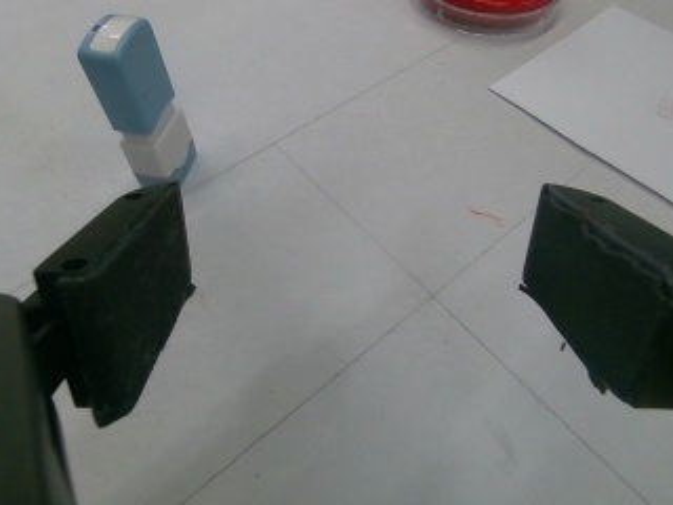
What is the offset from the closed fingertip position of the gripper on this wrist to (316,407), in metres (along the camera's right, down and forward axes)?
(-0.009, 0.050, 0.027)

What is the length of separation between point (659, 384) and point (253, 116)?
0.566 feet

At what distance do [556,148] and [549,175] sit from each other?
0.64 inches

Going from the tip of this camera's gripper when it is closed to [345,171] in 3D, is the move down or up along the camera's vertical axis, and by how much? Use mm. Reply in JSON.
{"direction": "up", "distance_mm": 28}

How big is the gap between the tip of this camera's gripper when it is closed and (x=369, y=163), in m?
0.085

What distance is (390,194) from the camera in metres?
0.178

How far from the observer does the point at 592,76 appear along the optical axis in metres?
0.217

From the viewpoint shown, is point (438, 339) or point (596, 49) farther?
point (596, 49)

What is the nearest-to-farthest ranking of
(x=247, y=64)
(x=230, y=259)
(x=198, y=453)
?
(x=198, y=453) < (x=230, y=259) < (x=247, y=64)

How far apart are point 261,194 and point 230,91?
63 millimetres

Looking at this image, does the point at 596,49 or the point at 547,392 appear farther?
the point at 596,49

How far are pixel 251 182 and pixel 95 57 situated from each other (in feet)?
0.223

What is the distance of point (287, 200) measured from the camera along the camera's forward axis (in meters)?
0.175

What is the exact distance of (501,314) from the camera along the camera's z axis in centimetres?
15.3

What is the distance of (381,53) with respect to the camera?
0.731ft

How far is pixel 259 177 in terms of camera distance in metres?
0.180

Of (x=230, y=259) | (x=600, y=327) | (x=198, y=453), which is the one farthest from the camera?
(x=230, y=259)

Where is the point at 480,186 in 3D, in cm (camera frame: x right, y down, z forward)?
(5.7, -2.6, 18.1)

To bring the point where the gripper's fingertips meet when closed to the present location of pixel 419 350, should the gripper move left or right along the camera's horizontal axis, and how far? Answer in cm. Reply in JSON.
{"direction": "right", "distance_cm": 2.4}

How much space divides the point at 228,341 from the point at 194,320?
0.014 meters

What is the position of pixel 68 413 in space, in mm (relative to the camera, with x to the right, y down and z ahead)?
(-79, 47, 131)

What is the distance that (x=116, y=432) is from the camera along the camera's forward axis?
0.129 meters

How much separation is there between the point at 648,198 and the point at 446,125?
0.276ft

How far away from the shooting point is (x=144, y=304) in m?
0.084

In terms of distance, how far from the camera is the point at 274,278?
0.157 meters

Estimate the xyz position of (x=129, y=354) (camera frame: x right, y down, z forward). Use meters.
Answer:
(-0.036, 0.018, 0.078)

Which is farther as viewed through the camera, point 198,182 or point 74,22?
point 74,22
